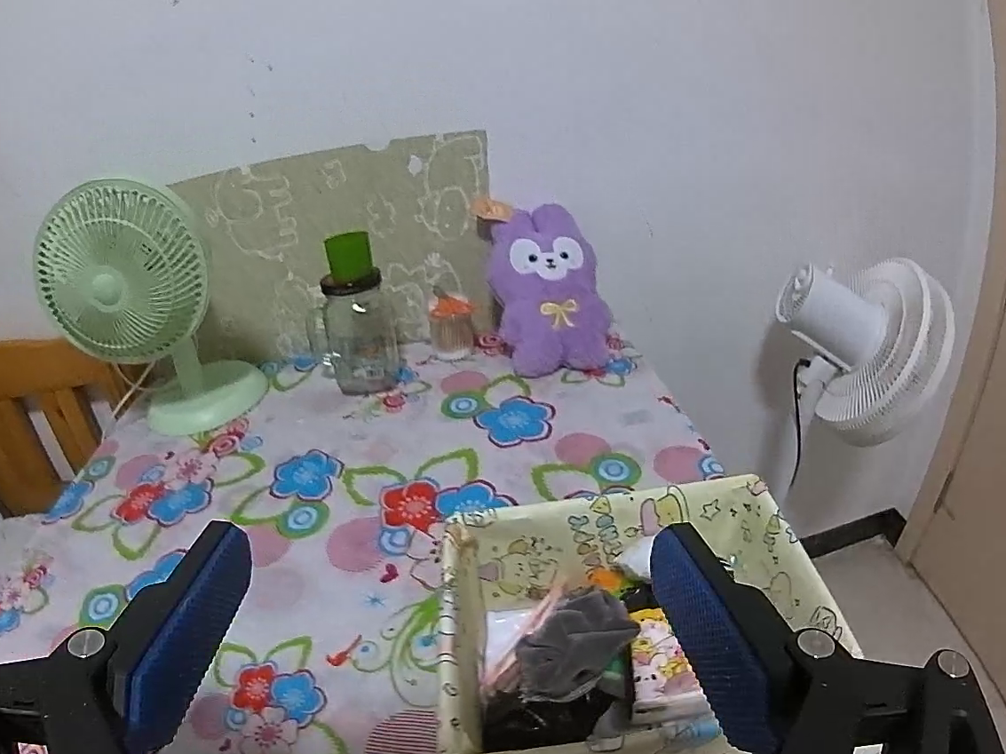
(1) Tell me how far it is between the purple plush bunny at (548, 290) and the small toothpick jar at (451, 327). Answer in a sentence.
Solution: The small toothpick jar at (451, 327) lies at a distance from the purple plush bunny at (548, 290) of about 13.2 cm.
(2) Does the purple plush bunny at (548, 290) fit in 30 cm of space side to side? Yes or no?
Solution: yes
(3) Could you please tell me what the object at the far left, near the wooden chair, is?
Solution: A light green fan
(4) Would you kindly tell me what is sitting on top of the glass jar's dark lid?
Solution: A green cup-like object
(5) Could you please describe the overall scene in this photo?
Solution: A table with a colourful flower-patterned cover stands against a pale wall, with several household items and a soft toy along its back edge. An open box filled with assorted items is in the foreground, and a white fan is mounted on the wall to the right. Two dark gripper fingers with blue pads reach in from the bottom of the picture.
